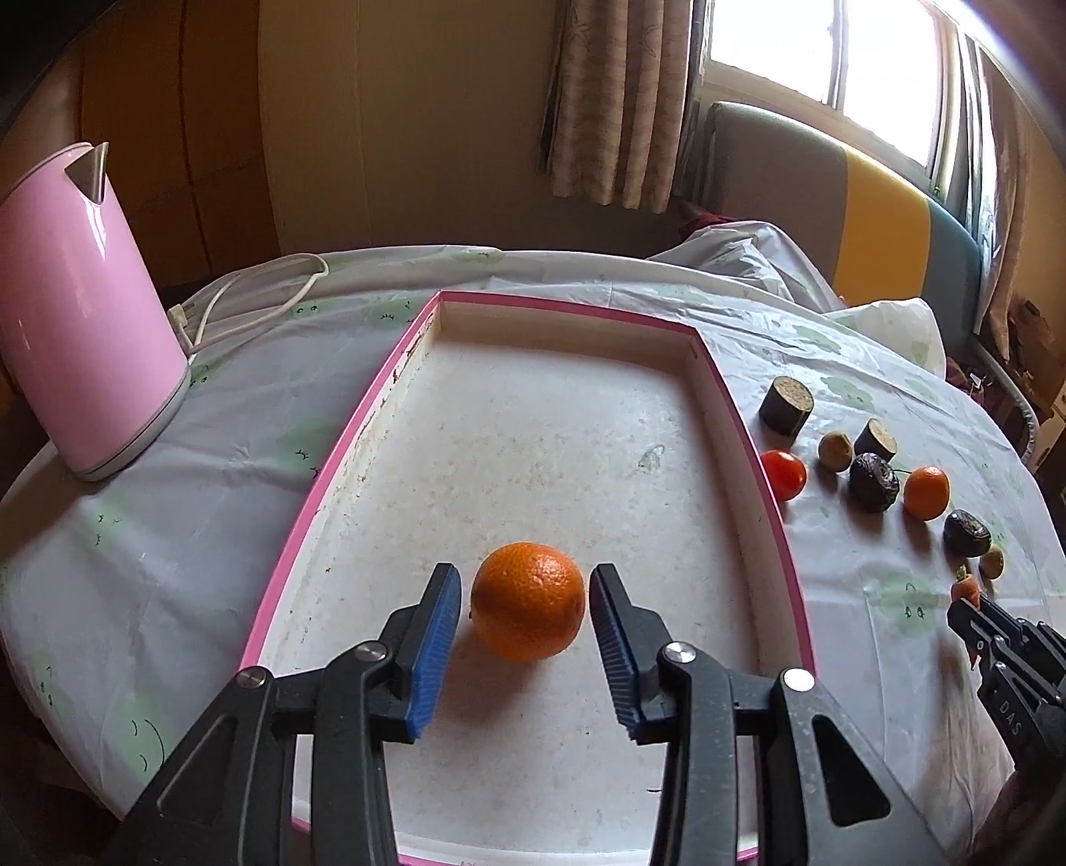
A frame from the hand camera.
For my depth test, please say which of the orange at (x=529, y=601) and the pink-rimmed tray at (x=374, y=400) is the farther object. The pink-rimmed tray.
